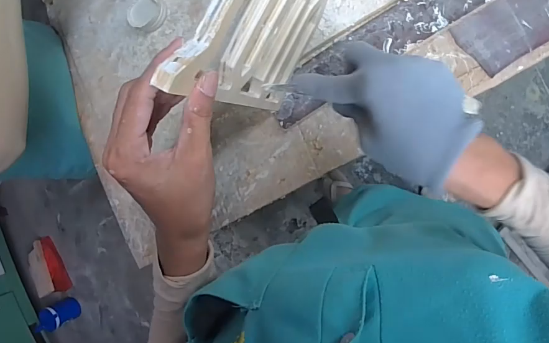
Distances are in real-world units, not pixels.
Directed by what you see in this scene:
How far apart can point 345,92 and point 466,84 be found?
276mm

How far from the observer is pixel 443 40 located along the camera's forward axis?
47.2 centimetres

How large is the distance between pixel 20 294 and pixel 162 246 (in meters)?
1.870

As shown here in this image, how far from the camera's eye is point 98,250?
5.634 feet

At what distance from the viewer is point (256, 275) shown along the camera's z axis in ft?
0.906

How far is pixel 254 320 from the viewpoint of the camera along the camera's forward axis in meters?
0.238

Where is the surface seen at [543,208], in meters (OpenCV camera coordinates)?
(0.191, 0.027, 0.222)

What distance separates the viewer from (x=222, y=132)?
0.586 metres

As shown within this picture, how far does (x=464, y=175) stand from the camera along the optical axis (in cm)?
22.8

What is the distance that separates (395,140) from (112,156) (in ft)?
0.605

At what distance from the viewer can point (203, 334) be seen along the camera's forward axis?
26.5 centimetres

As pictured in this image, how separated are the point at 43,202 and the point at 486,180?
2071 millimetres

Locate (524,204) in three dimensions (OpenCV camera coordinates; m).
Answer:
(0.173, 0.023, 0.223)

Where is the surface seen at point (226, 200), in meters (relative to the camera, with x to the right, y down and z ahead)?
(-0.072, 0.044, 0.565)

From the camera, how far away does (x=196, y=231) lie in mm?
269

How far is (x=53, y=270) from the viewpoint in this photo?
1.669 m
